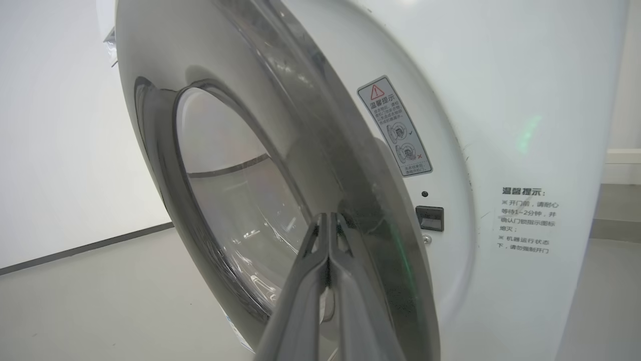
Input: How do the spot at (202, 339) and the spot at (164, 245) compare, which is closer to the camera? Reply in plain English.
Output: Closer: the spot at (202, 339)
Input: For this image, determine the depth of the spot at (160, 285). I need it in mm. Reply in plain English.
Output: Its depth is about 1035 mm.
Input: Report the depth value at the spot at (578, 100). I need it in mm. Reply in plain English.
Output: 122 mm from the camera.
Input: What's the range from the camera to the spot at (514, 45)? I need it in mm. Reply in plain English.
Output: About 130 mm.
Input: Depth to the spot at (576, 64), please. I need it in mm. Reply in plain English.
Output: 118 mm, roughly.
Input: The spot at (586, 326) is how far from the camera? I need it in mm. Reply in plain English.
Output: Somewhere near 521 mm.
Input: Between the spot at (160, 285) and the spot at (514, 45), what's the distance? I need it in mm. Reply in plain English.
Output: Roughly 1306 mm.
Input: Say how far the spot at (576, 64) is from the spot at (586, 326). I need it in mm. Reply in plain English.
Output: Roughly 744 mm in a straight line.
